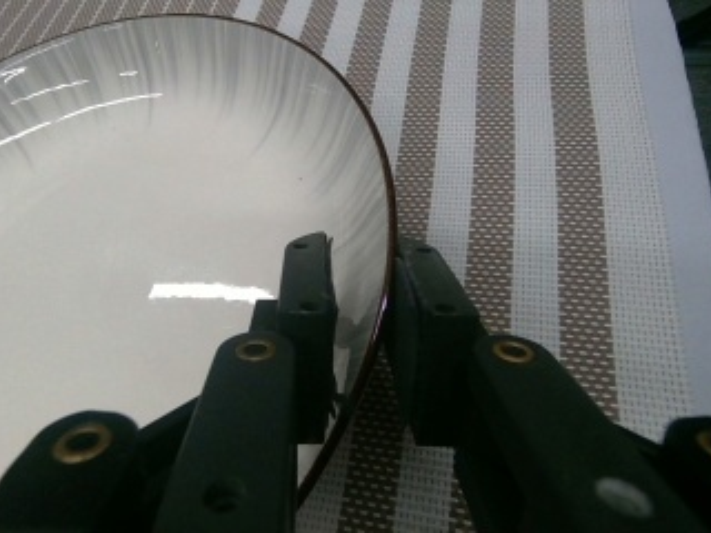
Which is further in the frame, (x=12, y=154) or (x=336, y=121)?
(x=12, y=154)

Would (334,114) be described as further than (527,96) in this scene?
No

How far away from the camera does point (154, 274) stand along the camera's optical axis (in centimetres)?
13.9

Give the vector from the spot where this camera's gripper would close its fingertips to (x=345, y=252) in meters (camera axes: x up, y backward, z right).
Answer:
(0.010, -0.001, -0.003)

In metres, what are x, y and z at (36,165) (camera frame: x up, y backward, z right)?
(0.036, -0.165, -0.115)

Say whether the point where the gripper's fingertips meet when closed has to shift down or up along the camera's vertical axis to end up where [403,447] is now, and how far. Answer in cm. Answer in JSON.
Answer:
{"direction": "down", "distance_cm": 3.5}

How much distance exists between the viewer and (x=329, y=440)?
8.0 cm

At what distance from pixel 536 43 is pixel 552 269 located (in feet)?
0.28

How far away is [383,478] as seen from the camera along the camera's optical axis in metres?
0.11

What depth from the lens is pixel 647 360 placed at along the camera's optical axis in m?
0.11

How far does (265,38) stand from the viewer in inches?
5.35

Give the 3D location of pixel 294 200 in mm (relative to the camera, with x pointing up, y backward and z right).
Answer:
(18, -135, -17)

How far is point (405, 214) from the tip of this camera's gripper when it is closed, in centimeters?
3.7

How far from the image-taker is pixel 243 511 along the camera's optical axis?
0.04 metres

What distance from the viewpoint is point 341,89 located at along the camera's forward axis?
12.1 centimetres

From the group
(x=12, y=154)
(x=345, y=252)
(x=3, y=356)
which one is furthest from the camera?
(x=12, y=154)

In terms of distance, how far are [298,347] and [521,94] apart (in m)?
0.12

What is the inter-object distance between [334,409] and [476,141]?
4.00 inches

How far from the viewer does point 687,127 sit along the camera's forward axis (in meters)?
0.14

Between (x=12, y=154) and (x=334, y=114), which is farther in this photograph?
(x=12, y=154)

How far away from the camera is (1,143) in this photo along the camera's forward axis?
0.16m

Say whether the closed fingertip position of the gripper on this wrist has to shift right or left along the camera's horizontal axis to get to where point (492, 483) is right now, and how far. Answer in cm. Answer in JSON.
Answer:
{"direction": "right", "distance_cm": 1.8}

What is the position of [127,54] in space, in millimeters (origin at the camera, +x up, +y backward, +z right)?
(71, -155, -76)

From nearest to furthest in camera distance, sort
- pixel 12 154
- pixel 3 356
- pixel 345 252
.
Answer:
pixel 345 252
pixel 3 356
pixel 12 154

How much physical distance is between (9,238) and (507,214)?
0.17 metres

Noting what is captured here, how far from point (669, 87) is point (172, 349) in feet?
0.54
